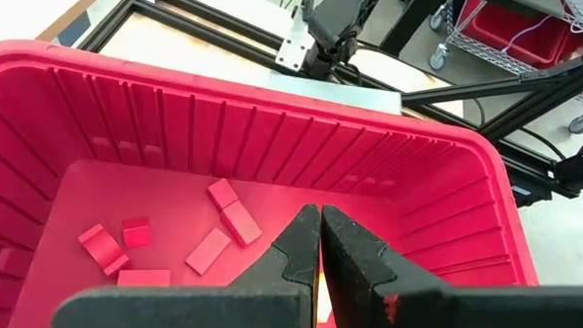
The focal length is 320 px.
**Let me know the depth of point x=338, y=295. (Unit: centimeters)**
Around 8 centimeters

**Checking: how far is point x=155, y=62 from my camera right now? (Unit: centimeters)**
Around 55 centimeters

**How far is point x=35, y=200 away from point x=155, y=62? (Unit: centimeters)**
Around 29 centimeters

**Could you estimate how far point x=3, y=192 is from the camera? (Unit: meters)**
Around 0.31 meters

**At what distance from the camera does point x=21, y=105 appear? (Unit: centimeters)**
Around 31 centimeters

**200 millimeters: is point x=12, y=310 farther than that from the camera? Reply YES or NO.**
YES

